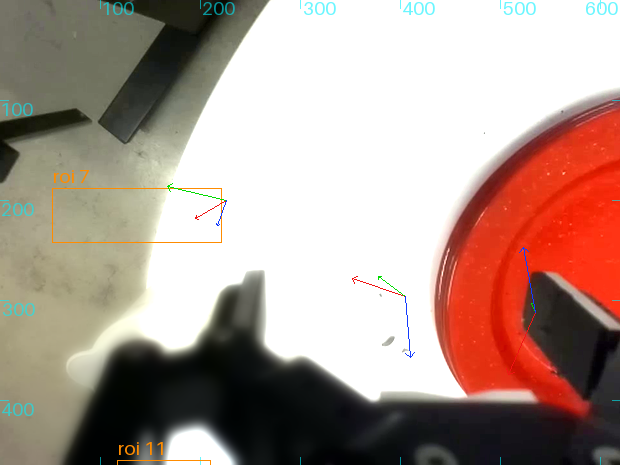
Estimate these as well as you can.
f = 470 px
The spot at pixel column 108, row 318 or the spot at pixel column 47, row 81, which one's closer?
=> The spot at pixel column 47, row 81.
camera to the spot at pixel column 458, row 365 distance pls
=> Around 325 mm.
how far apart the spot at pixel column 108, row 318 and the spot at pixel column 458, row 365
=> Around 1109 mm.
